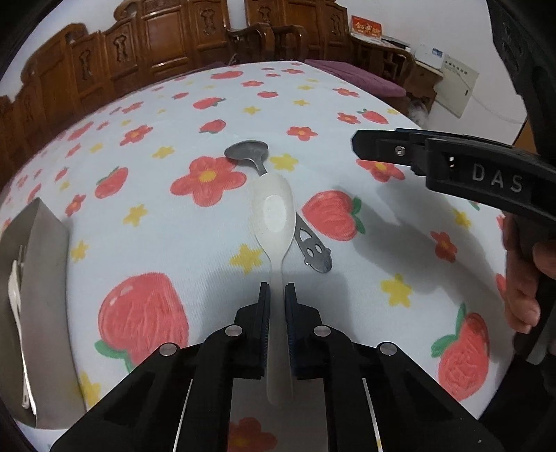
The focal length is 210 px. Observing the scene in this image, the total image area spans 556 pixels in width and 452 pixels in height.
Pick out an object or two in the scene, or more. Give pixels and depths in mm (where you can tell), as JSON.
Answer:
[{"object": "white plastic spoon", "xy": [273, 212], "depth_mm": 156}, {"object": "white utensil", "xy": [16, 292]}, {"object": "metal spoon", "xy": [247, 152], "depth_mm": 196}, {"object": "steel tray", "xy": [48, 229]}]

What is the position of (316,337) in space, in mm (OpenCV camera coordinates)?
(15, 39, 75)

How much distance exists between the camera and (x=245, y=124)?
0.24m

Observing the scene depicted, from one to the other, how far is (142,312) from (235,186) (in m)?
0.13

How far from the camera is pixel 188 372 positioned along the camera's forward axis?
0.07 metres

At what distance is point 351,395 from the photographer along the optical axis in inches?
1.80

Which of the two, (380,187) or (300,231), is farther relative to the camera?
(380,187)

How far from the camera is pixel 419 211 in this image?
0.573ft

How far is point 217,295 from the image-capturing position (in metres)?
0.13

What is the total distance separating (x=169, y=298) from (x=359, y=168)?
0.21 metres

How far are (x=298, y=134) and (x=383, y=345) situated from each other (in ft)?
0.75

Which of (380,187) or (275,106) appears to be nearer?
(380,187)

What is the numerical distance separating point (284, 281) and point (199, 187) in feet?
0.37

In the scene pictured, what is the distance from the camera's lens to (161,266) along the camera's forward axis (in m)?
0.14

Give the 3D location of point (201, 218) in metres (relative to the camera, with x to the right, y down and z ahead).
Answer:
(-0.059, -0.014, 0.159)

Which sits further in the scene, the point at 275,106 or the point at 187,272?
the point at 275,106

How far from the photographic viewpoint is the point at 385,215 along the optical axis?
16.8 cm

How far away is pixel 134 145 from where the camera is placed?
223mm
